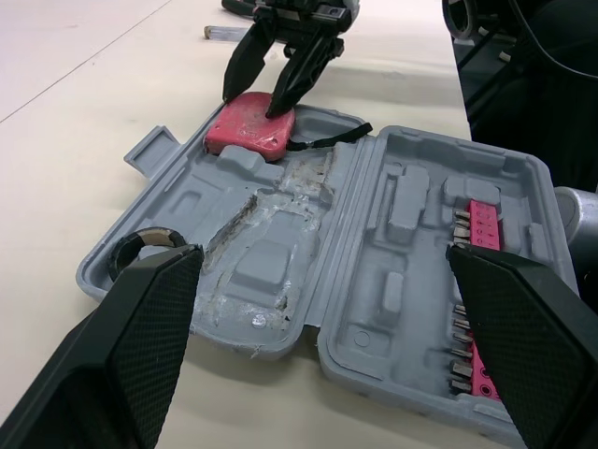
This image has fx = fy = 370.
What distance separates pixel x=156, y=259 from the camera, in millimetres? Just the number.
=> 81
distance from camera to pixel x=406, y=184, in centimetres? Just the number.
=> 23.7
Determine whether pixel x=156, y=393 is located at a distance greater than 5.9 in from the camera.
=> No
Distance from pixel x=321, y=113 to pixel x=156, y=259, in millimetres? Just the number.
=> 233
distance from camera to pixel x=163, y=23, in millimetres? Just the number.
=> 440
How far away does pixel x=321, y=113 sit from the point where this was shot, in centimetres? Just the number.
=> 28.8
